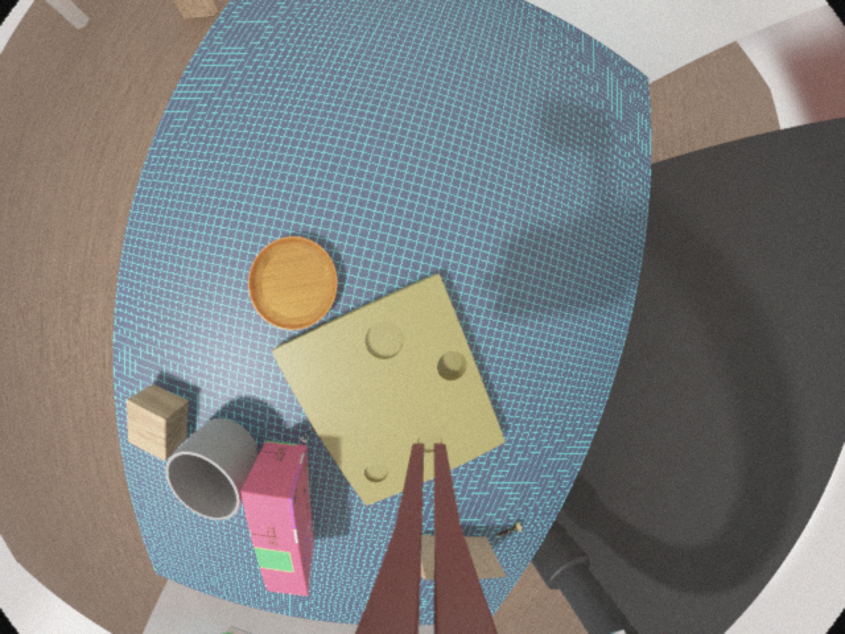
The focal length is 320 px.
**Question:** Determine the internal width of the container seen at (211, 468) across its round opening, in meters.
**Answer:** 0.069 m

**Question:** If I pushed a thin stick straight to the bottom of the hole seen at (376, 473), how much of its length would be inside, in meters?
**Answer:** 0.006 m

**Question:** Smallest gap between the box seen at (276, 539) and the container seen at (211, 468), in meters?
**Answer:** 0.008 m

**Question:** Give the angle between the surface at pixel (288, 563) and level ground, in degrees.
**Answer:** 0 deg

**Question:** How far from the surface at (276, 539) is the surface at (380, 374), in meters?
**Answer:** 0.178 m

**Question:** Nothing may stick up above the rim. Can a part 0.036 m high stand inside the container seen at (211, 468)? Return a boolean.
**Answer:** true

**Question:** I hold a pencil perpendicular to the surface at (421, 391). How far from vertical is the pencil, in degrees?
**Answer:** 0 deg

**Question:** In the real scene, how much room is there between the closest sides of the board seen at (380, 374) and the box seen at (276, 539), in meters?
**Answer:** 0.023 m

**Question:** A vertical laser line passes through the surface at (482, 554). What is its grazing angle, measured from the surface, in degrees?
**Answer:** 0 deg

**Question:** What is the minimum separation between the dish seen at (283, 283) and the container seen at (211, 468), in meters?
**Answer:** 0.114 m

